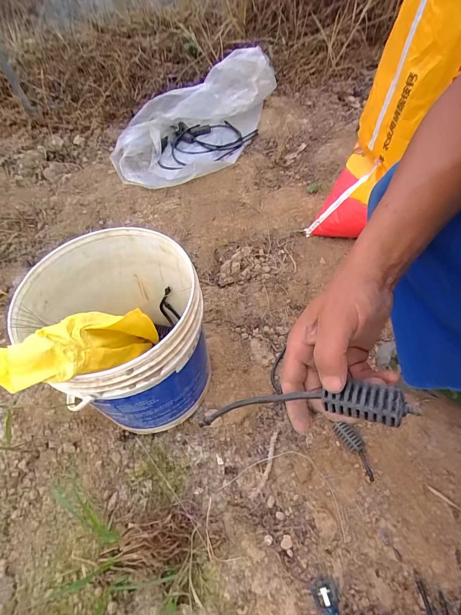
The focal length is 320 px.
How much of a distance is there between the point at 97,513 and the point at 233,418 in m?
0.269

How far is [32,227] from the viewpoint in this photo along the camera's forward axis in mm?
944

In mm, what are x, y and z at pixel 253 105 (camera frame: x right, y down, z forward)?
(87, -758, 1211)

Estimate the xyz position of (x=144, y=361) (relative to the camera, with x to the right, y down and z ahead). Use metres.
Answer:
(-0.100, 0.063, 0.376)

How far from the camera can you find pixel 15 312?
42.3 centimetres

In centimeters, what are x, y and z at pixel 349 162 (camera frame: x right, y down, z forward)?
(29.8, -36.3, 81.2)

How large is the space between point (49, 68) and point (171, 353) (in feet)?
4.691

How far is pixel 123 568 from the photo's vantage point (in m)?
0.457

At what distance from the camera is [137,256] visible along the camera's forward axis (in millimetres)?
551

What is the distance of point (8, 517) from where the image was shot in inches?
21.72

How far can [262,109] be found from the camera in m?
1.237

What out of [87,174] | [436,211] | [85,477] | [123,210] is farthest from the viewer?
[87,174]

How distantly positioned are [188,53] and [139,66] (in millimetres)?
284

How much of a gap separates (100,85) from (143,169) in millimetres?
531

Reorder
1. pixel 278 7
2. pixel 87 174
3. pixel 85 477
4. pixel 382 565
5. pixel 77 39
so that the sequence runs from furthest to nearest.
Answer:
pixel 278 7 → pixel 77 39 → pixel 87 174 → pixel 85 477 → pixel 382 565

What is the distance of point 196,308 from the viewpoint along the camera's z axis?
16.93 inches

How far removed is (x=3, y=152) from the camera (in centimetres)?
107.2

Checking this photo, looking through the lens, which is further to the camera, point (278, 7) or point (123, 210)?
point (278, 7)

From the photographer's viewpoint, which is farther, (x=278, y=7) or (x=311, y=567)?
(x=278, y=7)

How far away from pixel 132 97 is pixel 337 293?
4.565 ft

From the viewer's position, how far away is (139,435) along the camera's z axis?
59.7 centimetres

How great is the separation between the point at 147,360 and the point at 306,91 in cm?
148.1

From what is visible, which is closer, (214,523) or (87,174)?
(214,523)
